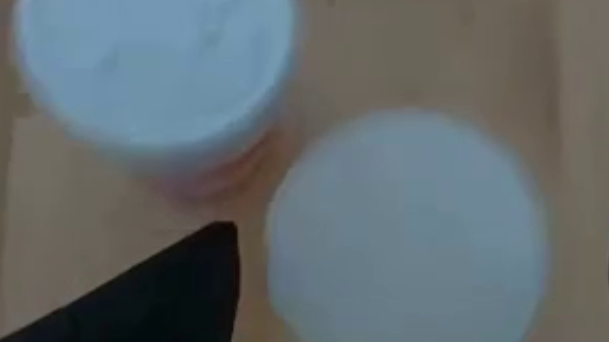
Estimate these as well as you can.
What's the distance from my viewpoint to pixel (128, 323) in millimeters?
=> 73
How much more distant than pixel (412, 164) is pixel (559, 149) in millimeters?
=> 73
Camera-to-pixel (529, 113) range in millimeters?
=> 181
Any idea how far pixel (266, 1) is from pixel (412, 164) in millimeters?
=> 34
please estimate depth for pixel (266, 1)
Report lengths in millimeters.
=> 96
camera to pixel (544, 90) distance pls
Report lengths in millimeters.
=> 182
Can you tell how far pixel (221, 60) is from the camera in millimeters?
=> 95
